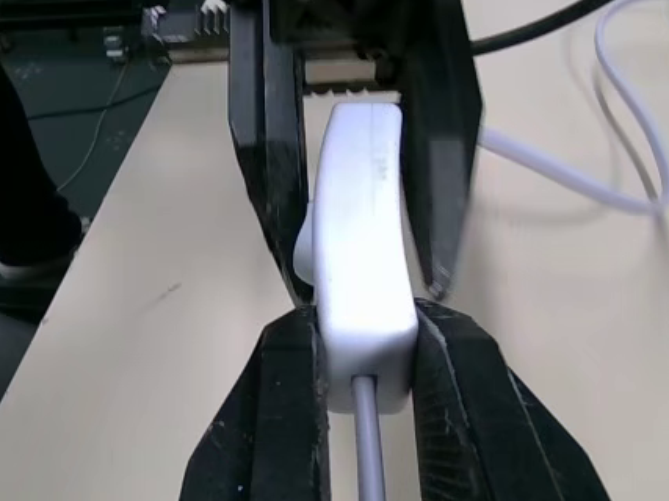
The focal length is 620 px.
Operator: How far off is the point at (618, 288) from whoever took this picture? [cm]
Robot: Around 23.1 centimetres
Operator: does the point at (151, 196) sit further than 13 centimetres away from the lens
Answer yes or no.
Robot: Yes
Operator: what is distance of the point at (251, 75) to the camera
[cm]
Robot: Around 13.9 centimetres
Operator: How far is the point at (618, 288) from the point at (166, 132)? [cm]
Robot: Around 20.6 centimetres
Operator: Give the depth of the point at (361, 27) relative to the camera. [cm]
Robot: Around 15.4 centimetres
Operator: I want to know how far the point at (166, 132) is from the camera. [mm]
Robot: Around 292 millimetres
